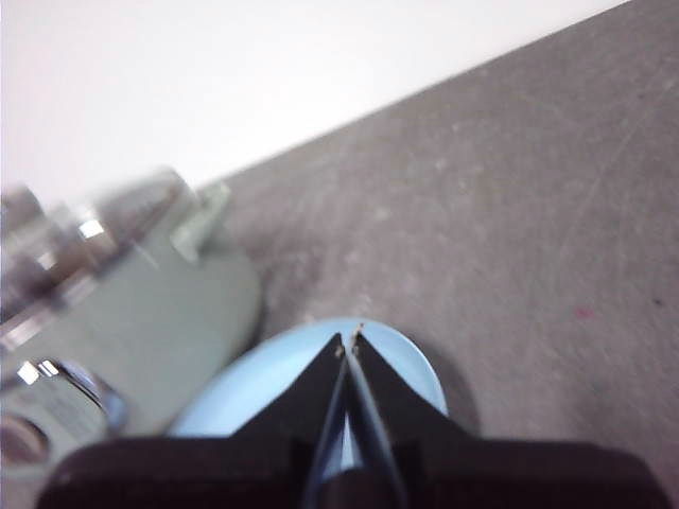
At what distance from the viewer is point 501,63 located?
66.1 centimetres

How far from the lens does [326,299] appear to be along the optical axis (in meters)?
0.413

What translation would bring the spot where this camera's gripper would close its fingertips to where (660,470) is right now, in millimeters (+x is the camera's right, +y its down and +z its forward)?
(129, 64, 63)

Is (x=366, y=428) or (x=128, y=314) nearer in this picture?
(x=366, y=428)

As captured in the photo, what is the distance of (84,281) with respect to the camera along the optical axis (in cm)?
29.6

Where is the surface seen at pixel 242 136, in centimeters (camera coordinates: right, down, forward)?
(-18.4, -20.4, 83.7)

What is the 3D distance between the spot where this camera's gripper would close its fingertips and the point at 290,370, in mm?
225

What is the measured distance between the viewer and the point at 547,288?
301mm

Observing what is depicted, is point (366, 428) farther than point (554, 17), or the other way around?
point (554, 17)

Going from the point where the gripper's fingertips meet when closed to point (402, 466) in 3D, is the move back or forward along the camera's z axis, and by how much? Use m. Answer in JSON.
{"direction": "back", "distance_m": 0.064}

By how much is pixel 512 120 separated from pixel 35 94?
80.5cm

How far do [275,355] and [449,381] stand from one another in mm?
133

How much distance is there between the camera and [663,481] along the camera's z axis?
0.192m

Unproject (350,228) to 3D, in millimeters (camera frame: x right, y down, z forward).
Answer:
(3, -25, 493)

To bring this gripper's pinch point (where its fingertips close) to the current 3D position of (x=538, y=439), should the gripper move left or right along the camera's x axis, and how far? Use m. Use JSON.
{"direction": "right", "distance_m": 0.091}

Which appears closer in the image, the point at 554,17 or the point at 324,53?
the point at 554,17

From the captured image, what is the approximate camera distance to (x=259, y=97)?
787 mm

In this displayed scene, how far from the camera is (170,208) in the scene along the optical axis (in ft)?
1.135

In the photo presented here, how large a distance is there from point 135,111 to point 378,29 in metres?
0.444

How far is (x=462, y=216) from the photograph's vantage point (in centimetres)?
41.1

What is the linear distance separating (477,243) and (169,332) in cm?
23.5

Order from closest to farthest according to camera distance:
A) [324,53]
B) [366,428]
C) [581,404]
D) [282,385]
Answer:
[366,428] → [581,404] → [282,385] → [324,53]

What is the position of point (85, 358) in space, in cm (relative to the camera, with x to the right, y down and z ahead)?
(-16.2, 6.6, 29.8)

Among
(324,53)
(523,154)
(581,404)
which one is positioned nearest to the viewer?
(581,404)

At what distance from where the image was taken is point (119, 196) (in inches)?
17.99

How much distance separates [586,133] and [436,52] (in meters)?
0.348

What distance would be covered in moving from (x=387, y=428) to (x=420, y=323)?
25.5cm
